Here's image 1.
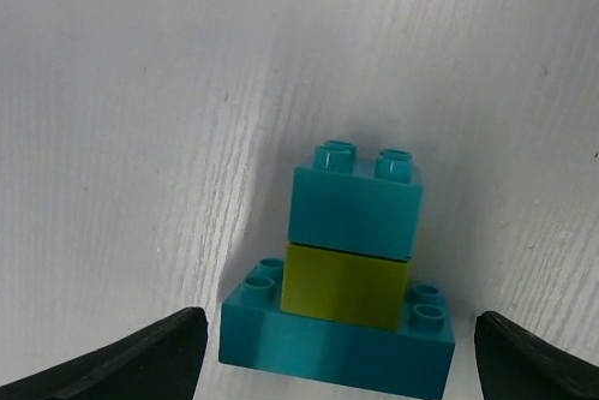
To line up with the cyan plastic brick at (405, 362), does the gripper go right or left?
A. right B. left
A
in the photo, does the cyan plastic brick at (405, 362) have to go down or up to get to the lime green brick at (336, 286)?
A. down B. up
B
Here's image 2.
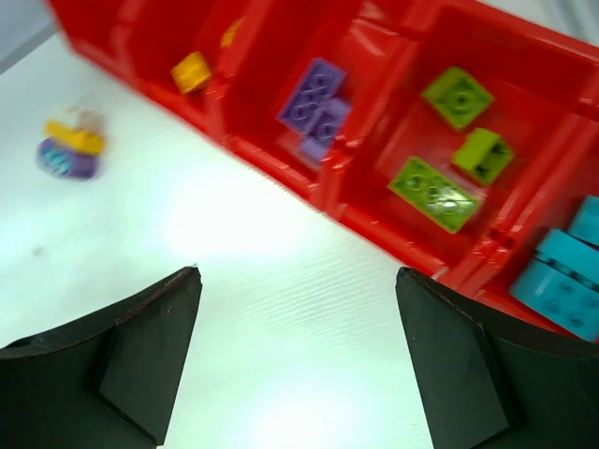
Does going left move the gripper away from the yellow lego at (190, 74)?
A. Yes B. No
B
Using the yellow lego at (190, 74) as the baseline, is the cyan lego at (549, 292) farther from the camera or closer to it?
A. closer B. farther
A
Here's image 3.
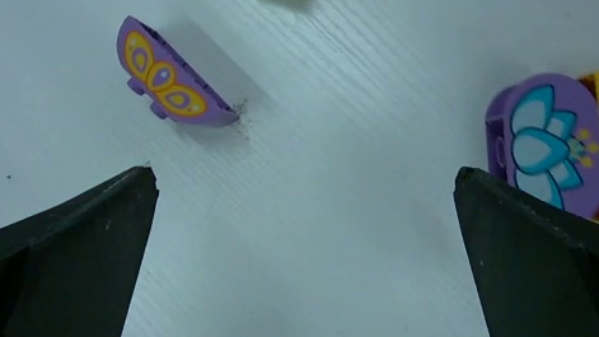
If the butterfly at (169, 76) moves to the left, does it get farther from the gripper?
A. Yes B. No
A
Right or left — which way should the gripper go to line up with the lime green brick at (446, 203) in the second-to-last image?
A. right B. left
A
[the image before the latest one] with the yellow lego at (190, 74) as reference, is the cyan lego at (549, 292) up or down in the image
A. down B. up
A
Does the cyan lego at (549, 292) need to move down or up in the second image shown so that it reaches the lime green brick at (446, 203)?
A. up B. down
A
